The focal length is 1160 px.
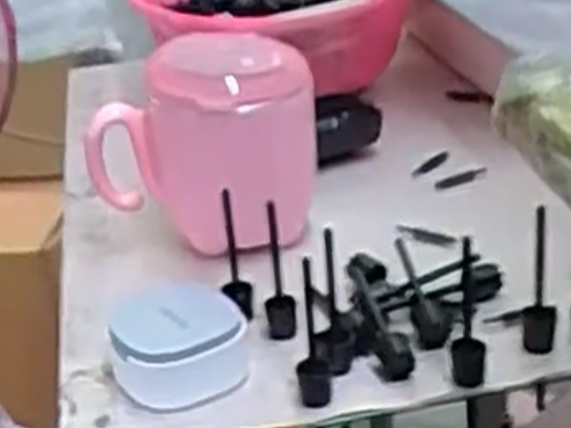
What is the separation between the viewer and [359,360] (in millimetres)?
478

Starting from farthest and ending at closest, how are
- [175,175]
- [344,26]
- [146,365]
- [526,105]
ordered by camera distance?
1. [344,26]
2. [175,175]
3. [146,365]
4. [526,105]

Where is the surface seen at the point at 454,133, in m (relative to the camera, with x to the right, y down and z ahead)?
(0.098, -0.047, 0.685)

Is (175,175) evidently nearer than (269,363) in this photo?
No

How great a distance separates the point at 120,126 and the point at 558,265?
219 millimetres

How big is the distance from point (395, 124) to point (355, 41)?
0.189 feet

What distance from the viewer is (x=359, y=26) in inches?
27.15

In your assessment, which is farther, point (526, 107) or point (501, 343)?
point (501, 343)

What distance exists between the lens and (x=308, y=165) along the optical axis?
0.59 metres

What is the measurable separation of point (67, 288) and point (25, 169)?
1096mm

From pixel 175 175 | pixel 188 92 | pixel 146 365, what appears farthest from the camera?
pixel 175 175

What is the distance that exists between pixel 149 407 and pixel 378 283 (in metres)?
0.12

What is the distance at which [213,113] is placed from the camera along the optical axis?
1.733 ft

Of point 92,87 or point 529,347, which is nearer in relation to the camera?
point 529,347

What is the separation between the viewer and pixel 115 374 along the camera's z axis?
47.4cm

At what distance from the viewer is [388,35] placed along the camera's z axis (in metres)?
0.72

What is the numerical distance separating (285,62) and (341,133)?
13.1cm

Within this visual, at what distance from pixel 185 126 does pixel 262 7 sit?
0.534ft

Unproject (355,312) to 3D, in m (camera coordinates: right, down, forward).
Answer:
(0.029, 0.042, 0.489)

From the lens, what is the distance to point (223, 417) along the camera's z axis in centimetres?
46.4

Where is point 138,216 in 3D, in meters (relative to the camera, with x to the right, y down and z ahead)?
(-0.075, 0.001, 0.586)

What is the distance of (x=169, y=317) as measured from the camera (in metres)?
0.47

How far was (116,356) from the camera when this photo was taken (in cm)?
47.4
